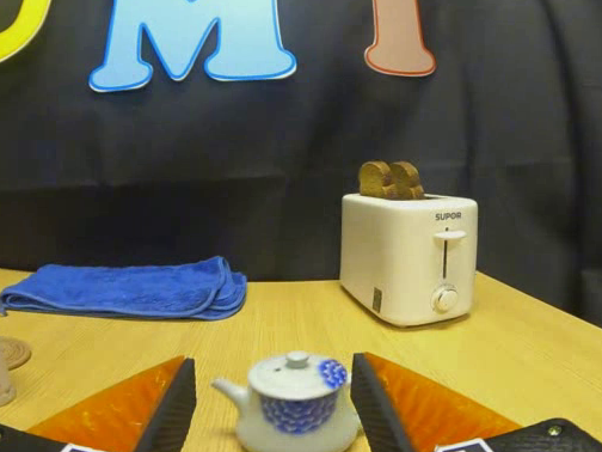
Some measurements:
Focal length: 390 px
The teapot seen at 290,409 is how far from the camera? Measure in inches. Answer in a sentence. The z-distance from the camera to the teapot seen at 290,409 is 7.6 inches.
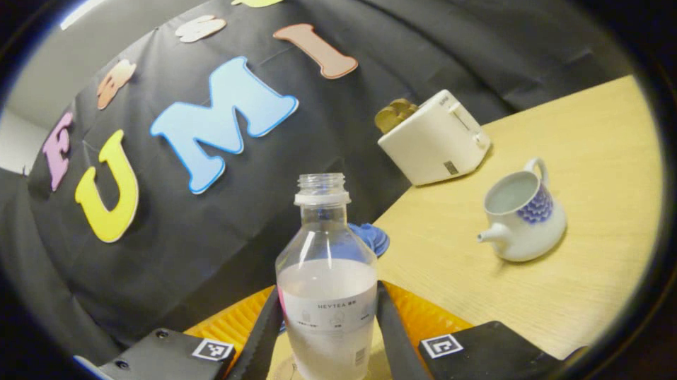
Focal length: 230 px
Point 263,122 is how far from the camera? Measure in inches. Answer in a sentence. The z-distance from the camera to point 263,122 is 22.2 inches.
